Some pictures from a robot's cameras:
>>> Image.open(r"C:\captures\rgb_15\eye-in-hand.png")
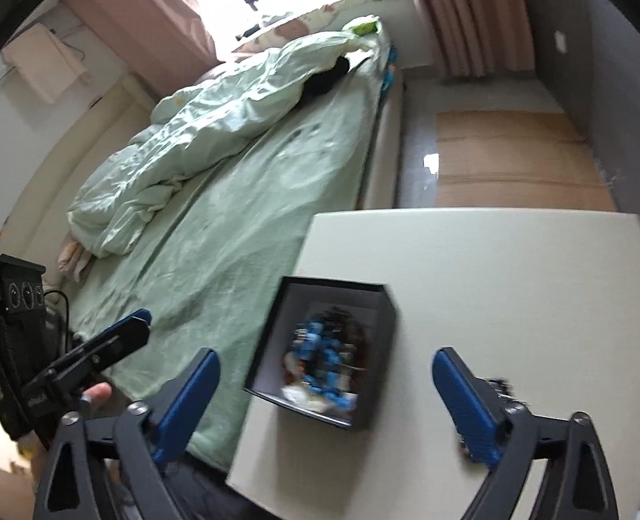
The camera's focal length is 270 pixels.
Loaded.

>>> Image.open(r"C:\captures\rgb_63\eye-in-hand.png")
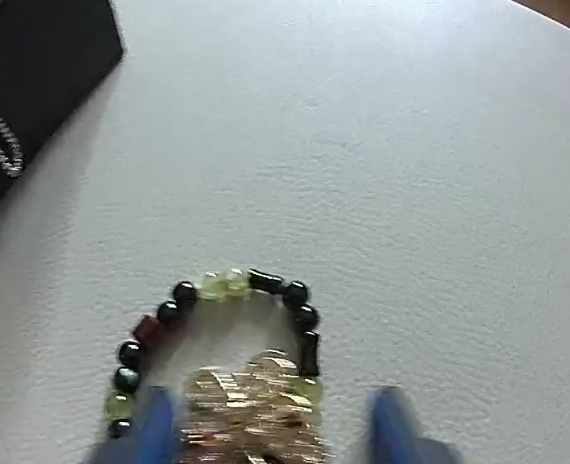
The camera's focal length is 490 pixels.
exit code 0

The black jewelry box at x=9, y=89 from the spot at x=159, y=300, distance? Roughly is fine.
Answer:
Somewhere around 8 centimetres.
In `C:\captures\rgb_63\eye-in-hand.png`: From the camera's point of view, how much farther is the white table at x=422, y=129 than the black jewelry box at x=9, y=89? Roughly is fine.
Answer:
It's 3 centimetres farther away.
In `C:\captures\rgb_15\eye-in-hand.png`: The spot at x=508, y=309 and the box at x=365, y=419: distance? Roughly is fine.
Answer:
My estimate is 15 centimetres.
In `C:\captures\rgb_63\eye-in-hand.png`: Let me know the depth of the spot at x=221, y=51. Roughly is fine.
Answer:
Close to 17 centimetres.
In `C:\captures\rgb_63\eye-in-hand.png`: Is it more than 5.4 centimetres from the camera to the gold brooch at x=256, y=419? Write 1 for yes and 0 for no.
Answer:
1
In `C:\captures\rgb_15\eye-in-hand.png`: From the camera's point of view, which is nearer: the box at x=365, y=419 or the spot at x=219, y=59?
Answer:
The closer one is the box at x=365, y=419.
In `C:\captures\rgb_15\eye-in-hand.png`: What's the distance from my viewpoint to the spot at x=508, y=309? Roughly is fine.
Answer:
20 centimetres.
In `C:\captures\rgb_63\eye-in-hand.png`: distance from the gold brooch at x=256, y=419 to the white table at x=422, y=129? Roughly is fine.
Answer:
Estimated: 11 centimetres.
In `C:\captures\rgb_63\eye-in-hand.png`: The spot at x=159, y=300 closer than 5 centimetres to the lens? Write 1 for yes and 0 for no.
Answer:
0
